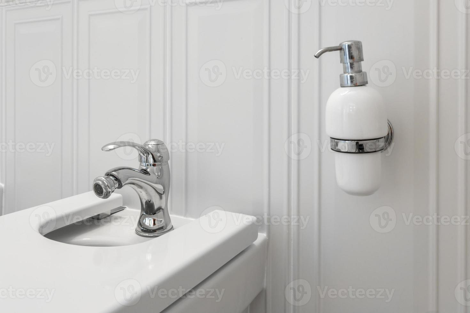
I'd like the distance from the camera to the surface at column 379, row 128. -> 600 mm
Compute the depth of the soap dispenser in camera coordinates. -> 592 mm
depth of the pump nozzle -> 612 mm
How far is the surface at column 307, row 32 from me, looking through this camera? -> 687 mm
what's the real distance the pump nozzle at pixel column 349, row 62 to the soap dispenser at pixel column 356, row 125 -> 77 mm
What's the z-distance of the surface at column 379, row 72 from the camera? -> 656 mm
What's the distance to the surface at column 403, row 79 from the camera position? -> 647 mm
